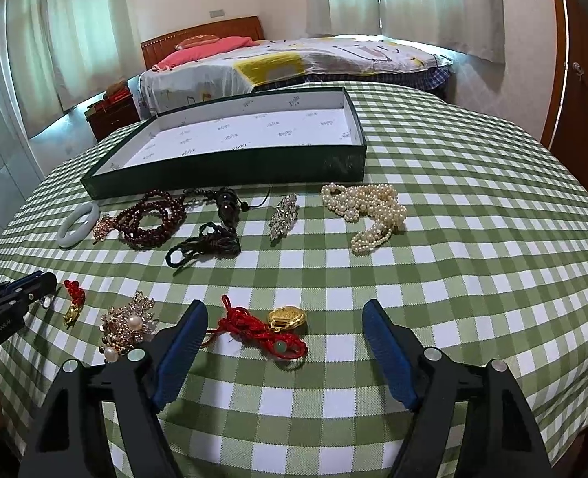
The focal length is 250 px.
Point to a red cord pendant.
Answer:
(261, 331)

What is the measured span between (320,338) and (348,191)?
4.24 inches

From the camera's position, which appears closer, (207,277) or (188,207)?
(207,277)

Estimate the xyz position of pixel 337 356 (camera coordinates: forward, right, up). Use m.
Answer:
(0.111, 0.021, -0.057)

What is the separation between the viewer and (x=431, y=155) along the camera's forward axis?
9.21 inches

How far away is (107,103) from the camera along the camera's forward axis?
1466 millimetres

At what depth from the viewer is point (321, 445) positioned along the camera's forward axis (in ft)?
0.264

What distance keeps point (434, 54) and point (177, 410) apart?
1770 mm

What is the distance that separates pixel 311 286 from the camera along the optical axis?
0.463 ft

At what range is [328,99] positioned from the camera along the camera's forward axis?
33.1 centimetres

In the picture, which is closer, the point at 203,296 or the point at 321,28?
the point at 203,296

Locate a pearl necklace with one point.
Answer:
(386, 211)

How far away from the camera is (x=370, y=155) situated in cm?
23.6

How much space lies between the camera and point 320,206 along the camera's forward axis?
0.189 metres

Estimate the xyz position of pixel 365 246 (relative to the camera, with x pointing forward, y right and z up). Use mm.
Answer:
(152, 44, -4)

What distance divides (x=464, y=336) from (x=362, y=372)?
0.061 m

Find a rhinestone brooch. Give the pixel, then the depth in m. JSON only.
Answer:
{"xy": [284, 217], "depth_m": 0.174}

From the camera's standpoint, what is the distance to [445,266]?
138mm

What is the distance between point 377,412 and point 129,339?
0.438ft

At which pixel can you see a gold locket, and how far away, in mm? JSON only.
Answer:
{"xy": [288, 318], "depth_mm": 119}

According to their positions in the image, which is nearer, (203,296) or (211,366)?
(211,366)
